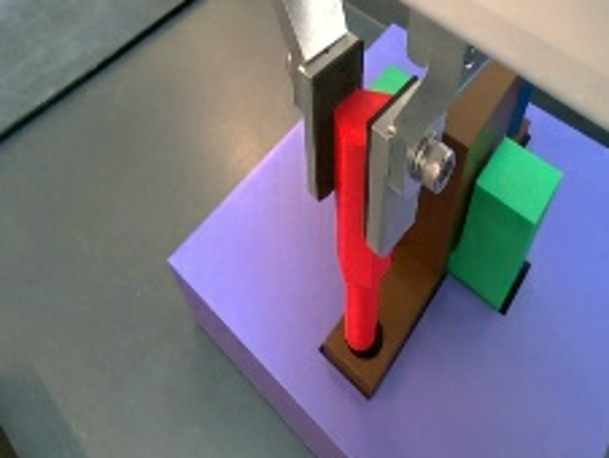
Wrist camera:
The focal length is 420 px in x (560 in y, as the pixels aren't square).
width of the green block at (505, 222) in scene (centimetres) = 3.1
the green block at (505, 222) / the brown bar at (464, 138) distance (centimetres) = 4.1
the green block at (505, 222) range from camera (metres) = 0.193
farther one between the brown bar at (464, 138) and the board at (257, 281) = board
